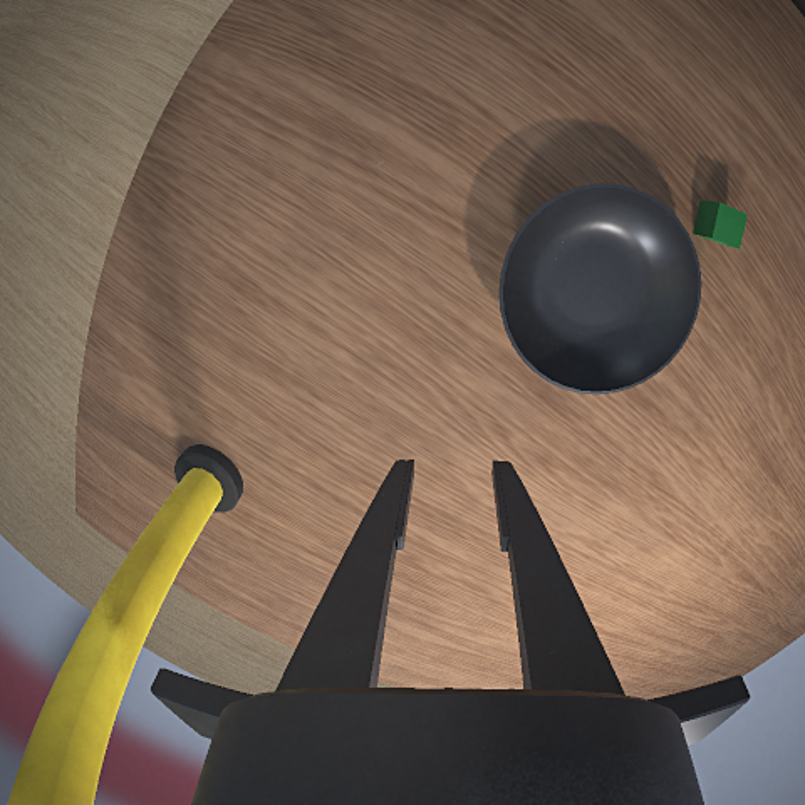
- The cube at (720, 223) is to the right of the end effector, true?
= yes
- sideways and vertical correction to aim the gripper at the bowl at (599, 289)? (Unit: m) Positive means right and down.
= 0.124, -0.022
- Please give the three-axis offset from the jaws to the surface at (237, 217). (Unit: m) Count right and down and forward as positive.
= -0.191, -0.093, 0.230
- To point my fingers straight at the cube at (720, 223), up or down in my image?
= up
- Tell me how much farther the gripper must advance to line up with the cube at (720, 223). (Unit: m)
= 0.198
- How much should the end effector move right or left, up or down, and forward or back to get to the surface at (735, 171)? (Unit: m) Count right and down and forward as positive.
= 0.257, -0.149, 0.228
